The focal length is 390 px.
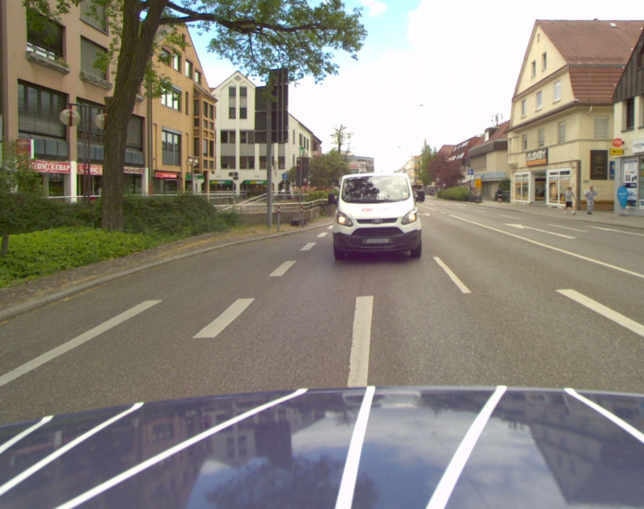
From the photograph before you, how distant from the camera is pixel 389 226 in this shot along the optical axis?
7929mm

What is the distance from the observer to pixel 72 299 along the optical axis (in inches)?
266

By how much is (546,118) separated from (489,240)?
21613 millimetres

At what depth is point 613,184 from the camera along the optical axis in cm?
2287

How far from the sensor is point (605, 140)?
2238 centimetres

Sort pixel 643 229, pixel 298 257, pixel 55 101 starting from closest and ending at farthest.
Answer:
pixel 298 257 < pixel 643 229 < pixel 55 101

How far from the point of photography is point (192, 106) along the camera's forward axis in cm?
3288

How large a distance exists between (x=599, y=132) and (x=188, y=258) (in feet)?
86.0

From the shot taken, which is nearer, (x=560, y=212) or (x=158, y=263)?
(x=158, y=263)

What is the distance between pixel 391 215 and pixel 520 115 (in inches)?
1254

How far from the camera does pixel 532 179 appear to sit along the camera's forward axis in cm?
3071

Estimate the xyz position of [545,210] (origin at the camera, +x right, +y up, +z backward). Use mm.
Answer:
(15714, 2979, -25116)

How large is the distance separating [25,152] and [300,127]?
121 feet

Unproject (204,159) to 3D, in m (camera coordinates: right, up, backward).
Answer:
(-9.87, 8.36, -34.03)

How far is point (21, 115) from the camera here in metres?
18.9

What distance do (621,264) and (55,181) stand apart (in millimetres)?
30564

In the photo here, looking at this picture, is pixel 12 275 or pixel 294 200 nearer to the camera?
pixel 12 275

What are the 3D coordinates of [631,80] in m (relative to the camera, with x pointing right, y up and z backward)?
(16.23, 8.97, -17.18)

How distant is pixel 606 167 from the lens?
22722 mm

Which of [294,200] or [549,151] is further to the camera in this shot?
[294,200]

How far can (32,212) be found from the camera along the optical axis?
11.5 metres

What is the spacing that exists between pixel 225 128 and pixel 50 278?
47.4 m

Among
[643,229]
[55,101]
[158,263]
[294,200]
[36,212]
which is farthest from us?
[294,200]
